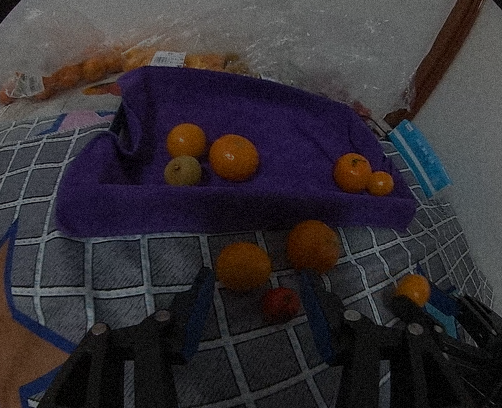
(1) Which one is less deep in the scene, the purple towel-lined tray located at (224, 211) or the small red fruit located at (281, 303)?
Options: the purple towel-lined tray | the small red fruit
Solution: the small red fruit
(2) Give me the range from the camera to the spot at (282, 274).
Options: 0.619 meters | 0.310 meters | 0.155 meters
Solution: 0.155 meters
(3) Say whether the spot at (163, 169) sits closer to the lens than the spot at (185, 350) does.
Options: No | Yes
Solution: No
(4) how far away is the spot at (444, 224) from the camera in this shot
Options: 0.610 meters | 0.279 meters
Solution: 0.279 meters
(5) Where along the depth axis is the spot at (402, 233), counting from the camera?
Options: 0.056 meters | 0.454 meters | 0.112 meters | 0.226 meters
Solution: 0.226 meters
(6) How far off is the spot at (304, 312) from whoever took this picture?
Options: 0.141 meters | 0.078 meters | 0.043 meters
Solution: 0.141 meters
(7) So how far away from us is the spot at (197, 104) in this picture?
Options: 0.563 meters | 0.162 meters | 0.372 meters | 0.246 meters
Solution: 0.246 meters
